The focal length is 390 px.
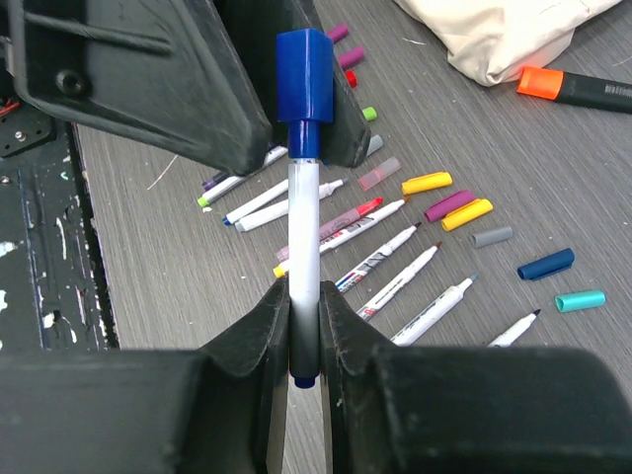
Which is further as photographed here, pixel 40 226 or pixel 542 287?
pixel 40 226

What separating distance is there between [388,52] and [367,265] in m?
0.229

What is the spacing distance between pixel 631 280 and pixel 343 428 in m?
0.335

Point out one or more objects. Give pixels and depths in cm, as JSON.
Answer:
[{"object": "thin white pen", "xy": [304, 227], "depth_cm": 11.4}, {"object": "blue cap", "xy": [304, 75], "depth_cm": 10.4}]

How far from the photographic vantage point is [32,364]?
1.32 inches

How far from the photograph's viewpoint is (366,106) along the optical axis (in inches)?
15.03

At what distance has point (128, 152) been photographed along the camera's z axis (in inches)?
16.35

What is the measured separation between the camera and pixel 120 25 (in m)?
0.104

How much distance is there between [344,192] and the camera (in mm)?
358

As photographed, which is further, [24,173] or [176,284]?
[24,173]

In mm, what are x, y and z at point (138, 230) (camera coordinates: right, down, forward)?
(-171, -11, 383)

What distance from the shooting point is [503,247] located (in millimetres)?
318

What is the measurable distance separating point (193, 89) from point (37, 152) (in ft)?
1.467

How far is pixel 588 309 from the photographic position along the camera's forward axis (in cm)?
29.3

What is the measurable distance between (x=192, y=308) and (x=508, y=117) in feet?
1.104

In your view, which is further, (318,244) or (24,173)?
(24,173)

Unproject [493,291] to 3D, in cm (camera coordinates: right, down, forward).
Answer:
(14.6, 4.0, 30.9)

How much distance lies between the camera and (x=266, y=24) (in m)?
0.126
